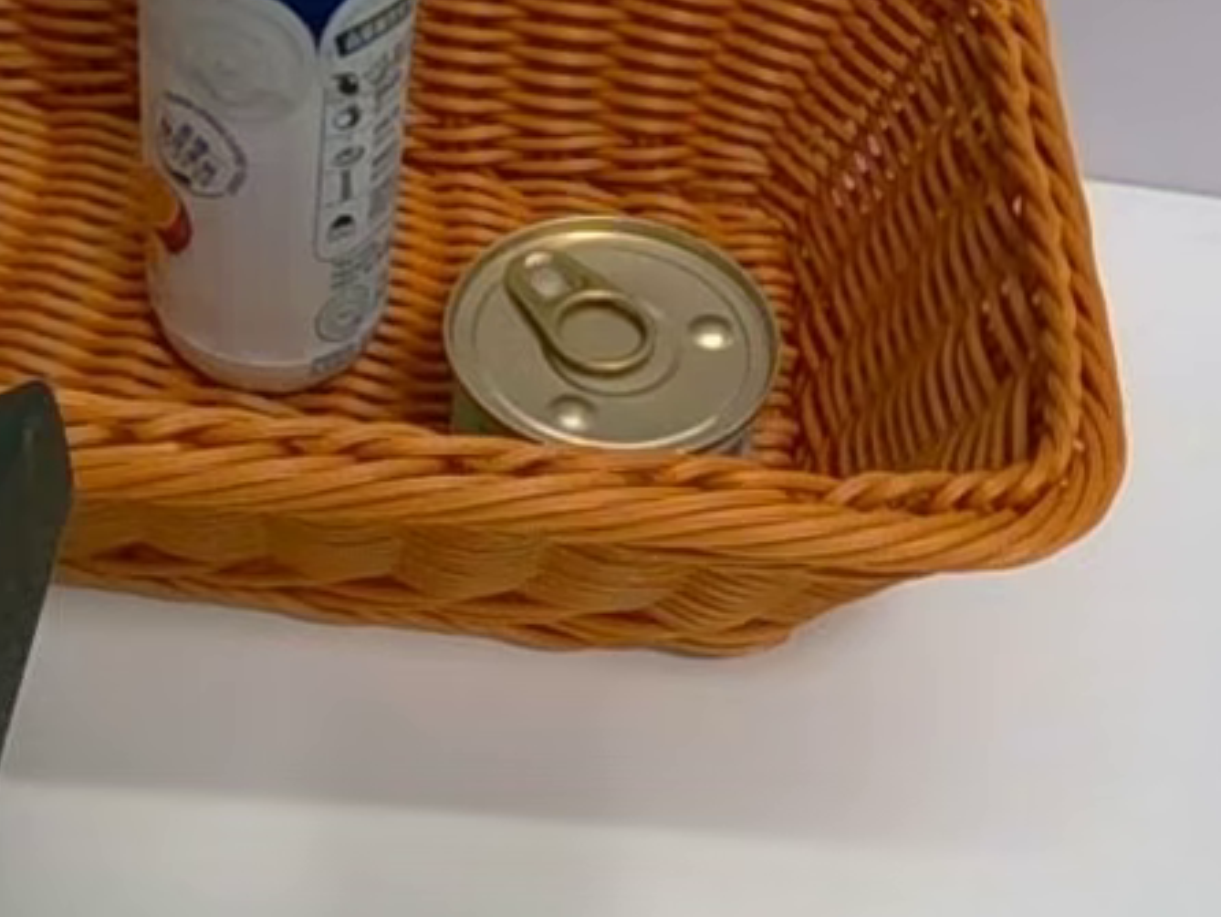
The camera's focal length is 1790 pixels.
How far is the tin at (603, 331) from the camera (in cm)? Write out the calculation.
Real span: about 6.6 cm
Edge pixels: (448, 318), (778, 346)
Span in pixels = sqrt((778 - 448)^2 + (346 - 318)^2) = 331 px
Distance = focal length * real span / span in pixels = 1790 * 6.6 / 331 = 35.7 cm
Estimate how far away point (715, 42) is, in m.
0.419
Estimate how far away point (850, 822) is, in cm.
36.2
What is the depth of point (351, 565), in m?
0.343
